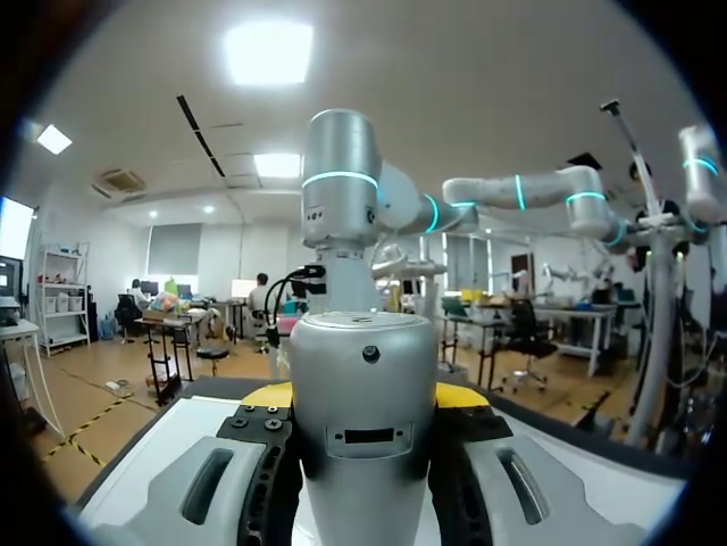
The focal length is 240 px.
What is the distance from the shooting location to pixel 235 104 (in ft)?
4.893

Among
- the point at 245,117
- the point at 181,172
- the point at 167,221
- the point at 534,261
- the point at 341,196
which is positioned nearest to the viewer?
the point at 341,196

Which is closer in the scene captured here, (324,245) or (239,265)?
(324,245)

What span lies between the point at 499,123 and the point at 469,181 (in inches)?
81.16

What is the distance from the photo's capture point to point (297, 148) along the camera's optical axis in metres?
2.458

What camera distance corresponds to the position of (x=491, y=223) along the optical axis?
4.522m

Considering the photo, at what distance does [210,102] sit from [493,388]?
3.845 meters

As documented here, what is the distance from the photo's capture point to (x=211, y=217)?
400.5 cm

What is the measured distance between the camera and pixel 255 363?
114.74 inches

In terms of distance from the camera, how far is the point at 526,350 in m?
1.940

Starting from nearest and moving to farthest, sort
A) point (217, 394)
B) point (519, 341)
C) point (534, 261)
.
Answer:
point (217, 394) < point (519, 341) < point (534, 261)

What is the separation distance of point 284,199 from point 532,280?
5.356 m

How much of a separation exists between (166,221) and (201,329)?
9.720 feet

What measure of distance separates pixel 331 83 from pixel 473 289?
438.6cm

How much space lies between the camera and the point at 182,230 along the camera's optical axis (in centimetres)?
381.1

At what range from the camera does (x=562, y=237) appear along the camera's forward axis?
375.3 centimetres

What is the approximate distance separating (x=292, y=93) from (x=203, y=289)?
13.108ft

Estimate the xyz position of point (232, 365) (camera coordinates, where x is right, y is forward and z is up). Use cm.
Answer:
(-179.9, 266.2, -110.7)

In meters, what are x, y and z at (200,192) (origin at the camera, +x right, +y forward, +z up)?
(-2.764, 3.040, 1.454)

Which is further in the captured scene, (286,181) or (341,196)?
(286,181)

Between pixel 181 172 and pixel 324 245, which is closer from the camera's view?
pixel 324 245

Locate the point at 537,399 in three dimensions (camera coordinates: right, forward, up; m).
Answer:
(1.549, 1.610, -1.086)

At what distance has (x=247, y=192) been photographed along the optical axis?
330.1cm
